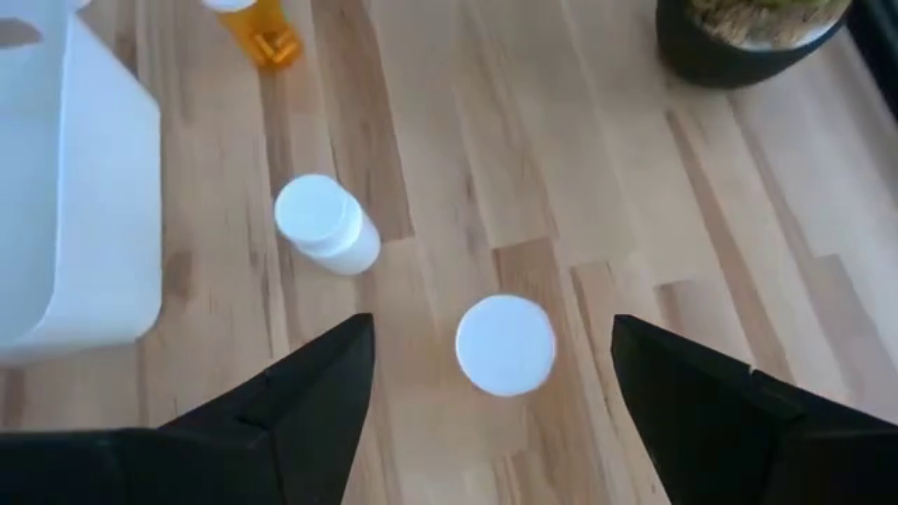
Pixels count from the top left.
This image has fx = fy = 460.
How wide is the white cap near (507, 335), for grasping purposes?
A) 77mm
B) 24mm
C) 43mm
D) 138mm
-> C)
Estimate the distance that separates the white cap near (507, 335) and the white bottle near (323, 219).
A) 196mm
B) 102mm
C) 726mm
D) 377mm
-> B)
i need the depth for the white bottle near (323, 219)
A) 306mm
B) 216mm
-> B)
